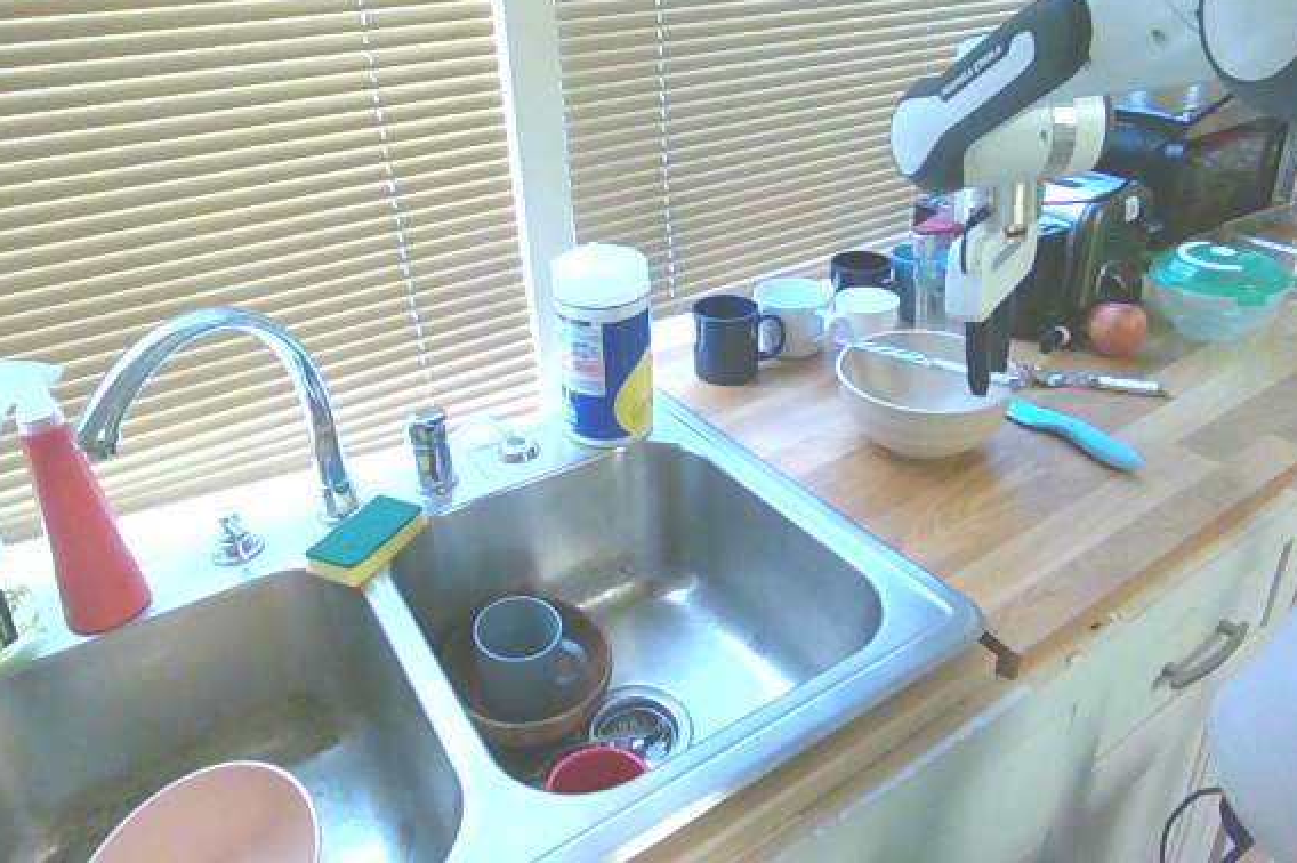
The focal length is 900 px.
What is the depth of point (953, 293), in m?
0.828
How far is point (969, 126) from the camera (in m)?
0.676
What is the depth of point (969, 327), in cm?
87.4
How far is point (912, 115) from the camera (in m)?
0.741
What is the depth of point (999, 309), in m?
0.944
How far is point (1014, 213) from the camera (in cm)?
84.0
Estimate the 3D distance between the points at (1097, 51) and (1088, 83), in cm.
2.6
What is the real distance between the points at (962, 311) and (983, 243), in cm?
6.5
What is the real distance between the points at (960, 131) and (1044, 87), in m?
0.090
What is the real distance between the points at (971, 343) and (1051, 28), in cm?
37.4
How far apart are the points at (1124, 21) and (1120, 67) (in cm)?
2.9
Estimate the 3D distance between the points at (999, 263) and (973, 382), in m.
0.123
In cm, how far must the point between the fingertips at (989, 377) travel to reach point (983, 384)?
4.7
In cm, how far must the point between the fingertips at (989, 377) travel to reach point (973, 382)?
4.7
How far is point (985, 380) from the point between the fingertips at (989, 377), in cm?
5.0
